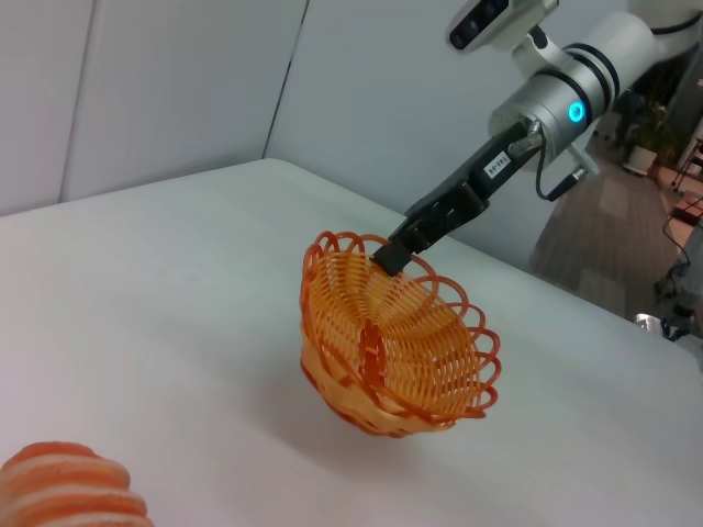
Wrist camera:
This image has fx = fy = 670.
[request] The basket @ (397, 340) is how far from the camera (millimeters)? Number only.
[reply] 460
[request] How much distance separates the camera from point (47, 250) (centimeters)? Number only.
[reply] 50.8
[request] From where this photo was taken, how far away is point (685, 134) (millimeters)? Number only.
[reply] 4606
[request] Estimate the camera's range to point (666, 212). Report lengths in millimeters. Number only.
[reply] 4419
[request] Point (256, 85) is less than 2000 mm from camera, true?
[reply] Yes.
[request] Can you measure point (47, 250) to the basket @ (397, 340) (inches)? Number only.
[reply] 10.7
